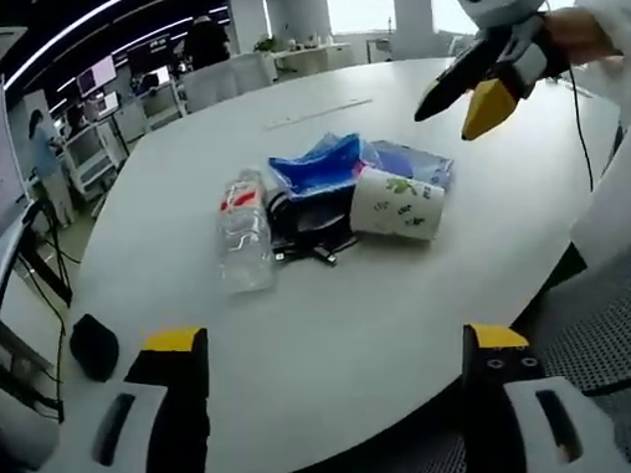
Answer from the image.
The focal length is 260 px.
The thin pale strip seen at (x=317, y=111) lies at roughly 23.7 inches from the camera.
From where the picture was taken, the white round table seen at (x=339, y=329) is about 8.0 inches away.
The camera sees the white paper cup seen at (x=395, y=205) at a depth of 8.9 inches.
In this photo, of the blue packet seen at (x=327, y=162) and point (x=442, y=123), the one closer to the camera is the blue packet seen at (x=327, y=162).
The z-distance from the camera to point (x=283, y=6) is 167.1 inches.
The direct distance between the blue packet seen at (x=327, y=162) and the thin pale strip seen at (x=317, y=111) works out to 14.2 inches.
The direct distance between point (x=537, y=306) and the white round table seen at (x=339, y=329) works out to 7.2 inches.
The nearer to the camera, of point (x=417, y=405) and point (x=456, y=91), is point (x=417, y=405).
